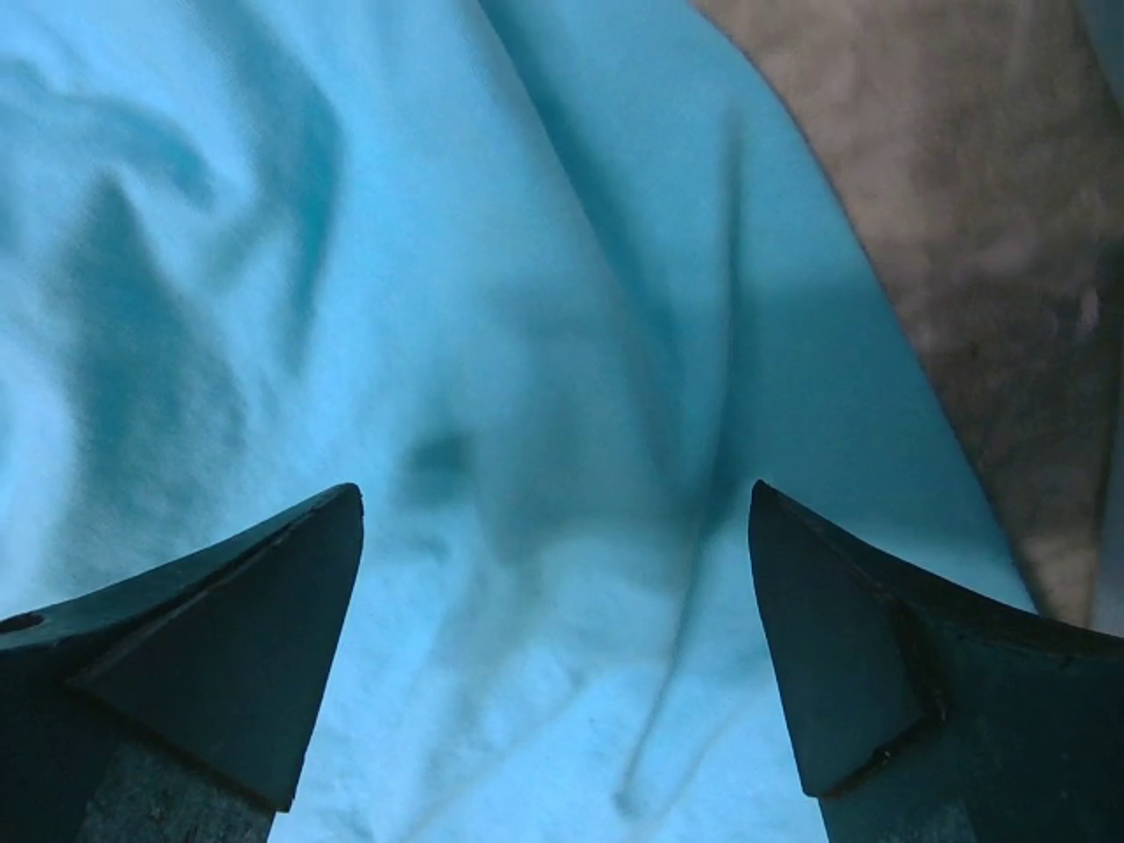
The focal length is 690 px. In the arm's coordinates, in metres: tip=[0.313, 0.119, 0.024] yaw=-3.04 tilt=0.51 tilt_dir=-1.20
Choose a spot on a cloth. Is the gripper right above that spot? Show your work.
Cloth: pixel (504, 264)
Spot straight below the gripper: (562, 476)
Error right in the image ≈ -0.011 m
Error up in the image ≈ 0.048 m
Image right, in the arm's axes = (cos(yaw), sin(yaw)) = (cos(-3.04), sin(-3.04)) = (-0.995, -0.101)
Image up, in the arm's axes = (-sin(yaw), cos(yaw)) = (0.101, -0.995)
Move = error right × image right + error up × image up = -0.011 × (-0.995, -0.101) + 0.048 × (0.101, -0.995) = (0.016, -0.047) m
Target = tip + move = (0.313, 0.119) + (0.016, -0.047) = (0.329, 0.072) m
Length of the move = √(0.016² + (-0.047)²) = 0.050 m
Lined up (within 0.02 m)? 0.050 ≥ 0.02, so no
